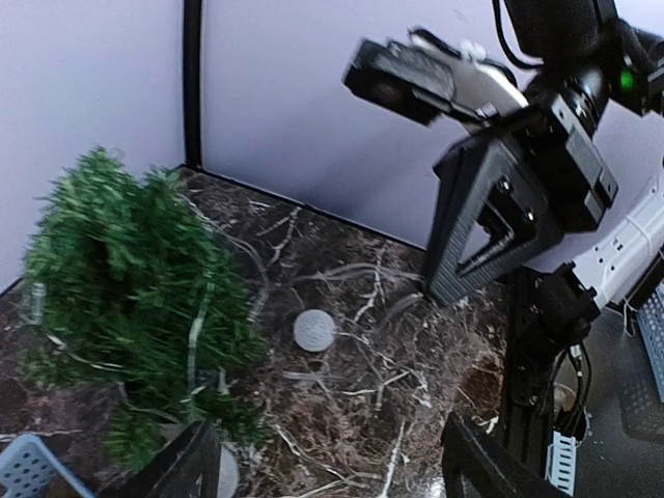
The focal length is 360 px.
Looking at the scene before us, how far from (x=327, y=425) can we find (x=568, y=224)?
0.311 m

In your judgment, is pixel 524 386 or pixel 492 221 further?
pixel 524 386

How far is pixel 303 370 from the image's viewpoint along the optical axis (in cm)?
40.5

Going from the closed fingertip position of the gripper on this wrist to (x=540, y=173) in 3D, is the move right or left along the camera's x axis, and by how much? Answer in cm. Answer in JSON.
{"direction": "right", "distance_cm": 10.4}

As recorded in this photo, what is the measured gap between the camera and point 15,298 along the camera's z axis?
0.396 meters

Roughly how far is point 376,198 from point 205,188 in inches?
13.18

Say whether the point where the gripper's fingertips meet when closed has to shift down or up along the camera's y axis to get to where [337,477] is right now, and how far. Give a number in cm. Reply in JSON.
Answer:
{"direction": "down", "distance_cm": 17.6}

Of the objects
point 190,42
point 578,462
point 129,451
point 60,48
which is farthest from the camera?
point 190,42

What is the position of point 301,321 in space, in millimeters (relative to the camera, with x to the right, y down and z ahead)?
(-28, 90, 445)

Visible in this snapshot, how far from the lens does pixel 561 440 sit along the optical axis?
344mm

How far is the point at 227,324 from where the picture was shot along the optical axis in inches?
8.36

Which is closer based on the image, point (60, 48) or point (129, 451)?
point (129, 451)

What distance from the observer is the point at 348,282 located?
1.731 feet

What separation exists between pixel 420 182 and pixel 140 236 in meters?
0.546

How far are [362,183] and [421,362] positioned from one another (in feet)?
1.202

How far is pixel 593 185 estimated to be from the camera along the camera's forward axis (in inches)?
5.16

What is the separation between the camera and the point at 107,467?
27.1 centimetres

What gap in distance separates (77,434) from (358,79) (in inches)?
16.65

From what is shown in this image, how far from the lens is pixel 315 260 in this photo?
0.554 meters

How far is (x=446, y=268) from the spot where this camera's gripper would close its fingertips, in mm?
97

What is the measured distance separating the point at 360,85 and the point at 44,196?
559mm

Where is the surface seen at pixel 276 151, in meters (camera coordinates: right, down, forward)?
(-0.096, -0.202, 0.711)

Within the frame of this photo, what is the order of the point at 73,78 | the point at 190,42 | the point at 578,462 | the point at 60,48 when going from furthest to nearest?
the point at 190,42
the point at 73,78
the point at 60,48
the point at 578,462

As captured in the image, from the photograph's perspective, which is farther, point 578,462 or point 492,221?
point 578,462

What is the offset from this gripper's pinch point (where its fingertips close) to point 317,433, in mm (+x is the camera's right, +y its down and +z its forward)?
(-8, 141, 254)

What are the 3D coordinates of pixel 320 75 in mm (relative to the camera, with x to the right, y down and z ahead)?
(-6, -310, 580)

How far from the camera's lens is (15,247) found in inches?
16.77
